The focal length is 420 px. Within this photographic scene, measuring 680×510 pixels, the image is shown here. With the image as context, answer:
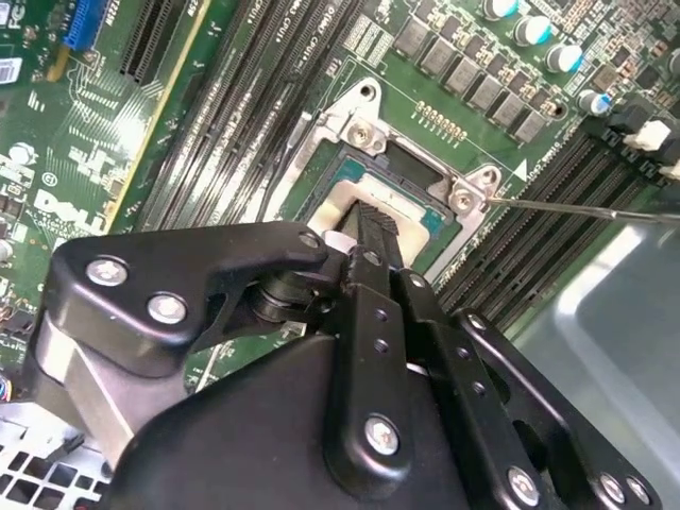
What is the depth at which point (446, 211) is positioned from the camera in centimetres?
16.2

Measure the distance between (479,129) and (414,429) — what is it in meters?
0.11

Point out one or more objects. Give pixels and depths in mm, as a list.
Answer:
- cpu (342, 197): 156 mm

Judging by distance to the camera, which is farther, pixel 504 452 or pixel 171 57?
pixel 171 57

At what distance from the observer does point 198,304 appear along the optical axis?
75 millimetres

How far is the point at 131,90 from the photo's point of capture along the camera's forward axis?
0.14 meters

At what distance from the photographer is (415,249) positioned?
165 millimetres

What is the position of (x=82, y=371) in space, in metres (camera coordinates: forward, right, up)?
(0.068, -0.042, -0.020)

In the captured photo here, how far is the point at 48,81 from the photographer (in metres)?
0.13

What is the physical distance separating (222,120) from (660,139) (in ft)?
0.49

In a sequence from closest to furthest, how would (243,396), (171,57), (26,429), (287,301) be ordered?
(243,396) → (287,301) → (171,57) → (26,429)

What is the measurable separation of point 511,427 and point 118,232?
13.3cm

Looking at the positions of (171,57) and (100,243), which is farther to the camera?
(171,57)

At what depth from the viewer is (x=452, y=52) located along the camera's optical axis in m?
0.13

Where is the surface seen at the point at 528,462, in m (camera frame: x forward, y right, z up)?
(0.073, 0.033, -0.037)

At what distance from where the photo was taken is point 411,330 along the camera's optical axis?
0.11 m

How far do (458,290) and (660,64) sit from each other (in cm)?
10.9

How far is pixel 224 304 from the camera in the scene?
97mm
